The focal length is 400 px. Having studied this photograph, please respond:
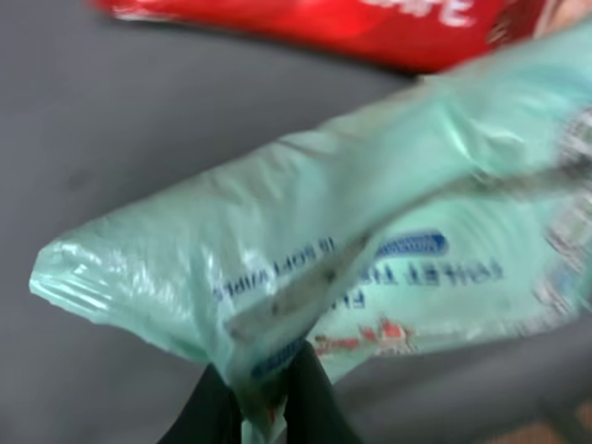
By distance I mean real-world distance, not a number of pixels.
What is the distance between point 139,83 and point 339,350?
0.08 metres

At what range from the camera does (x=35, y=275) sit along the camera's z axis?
9.1cm

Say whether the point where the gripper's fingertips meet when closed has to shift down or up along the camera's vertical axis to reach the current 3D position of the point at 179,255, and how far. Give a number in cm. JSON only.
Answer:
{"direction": "up", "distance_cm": 2.6}

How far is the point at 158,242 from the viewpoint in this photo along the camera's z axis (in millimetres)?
90

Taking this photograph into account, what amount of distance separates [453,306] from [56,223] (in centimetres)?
10.4

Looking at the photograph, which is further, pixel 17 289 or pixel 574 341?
pixel 574 341

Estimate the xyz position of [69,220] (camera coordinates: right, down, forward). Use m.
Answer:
(-0.056, 0.000, 0.094)

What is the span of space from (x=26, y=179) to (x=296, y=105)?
0.07 meters

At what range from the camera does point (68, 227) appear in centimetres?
9.5

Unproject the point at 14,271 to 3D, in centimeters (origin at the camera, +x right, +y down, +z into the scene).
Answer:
(-7.1, 1.3, 9.5)

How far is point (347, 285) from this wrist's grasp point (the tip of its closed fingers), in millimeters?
28

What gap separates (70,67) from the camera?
0.276 feet

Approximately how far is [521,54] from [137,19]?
3.44 inches

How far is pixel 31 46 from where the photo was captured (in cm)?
8.1

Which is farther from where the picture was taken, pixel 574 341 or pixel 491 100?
pixel 574 341

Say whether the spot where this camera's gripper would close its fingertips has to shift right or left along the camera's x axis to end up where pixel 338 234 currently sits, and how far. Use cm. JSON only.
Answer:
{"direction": "right", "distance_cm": 1.8}

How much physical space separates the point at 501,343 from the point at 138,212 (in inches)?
4.55

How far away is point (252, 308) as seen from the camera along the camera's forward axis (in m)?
0.09

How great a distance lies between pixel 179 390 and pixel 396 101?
100mm

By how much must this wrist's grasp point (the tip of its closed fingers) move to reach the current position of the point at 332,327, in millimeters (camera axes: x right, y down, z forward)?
(17, -8, 6)

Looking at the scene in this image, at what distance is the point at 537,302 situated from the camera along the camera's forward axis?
11.8 cm

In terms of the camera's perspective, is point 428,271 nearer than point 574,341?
Yes

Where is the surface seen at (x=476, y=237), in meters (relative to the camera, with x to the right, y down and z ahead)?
(0.046, 0.004, 0.105)

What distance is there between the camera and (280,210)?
0.09 meters

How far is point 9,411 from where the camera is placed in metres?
0.11
